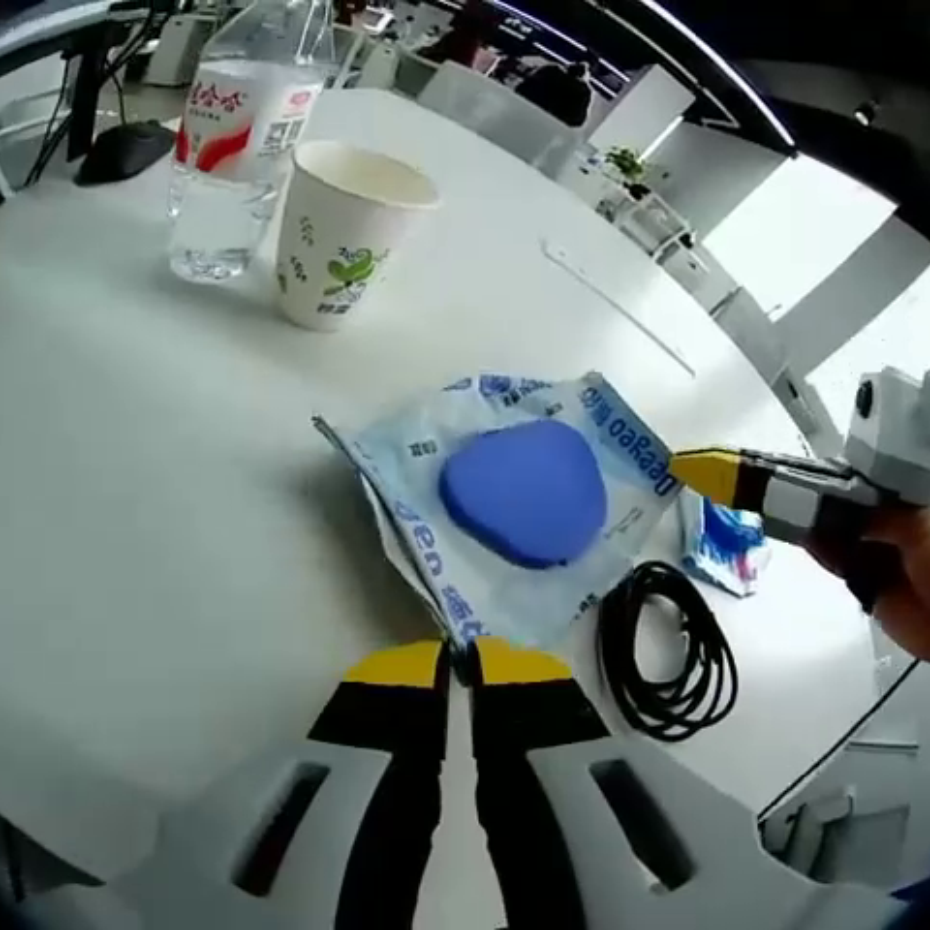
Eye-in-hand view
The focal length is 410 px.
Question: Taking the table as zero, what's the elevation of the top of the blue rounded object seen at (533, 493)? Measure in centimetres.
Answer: 1.8

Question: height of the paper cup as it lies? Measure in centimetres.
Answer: 8.0

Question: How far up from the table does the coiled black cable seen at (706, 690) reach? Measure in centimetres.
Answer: 1.7

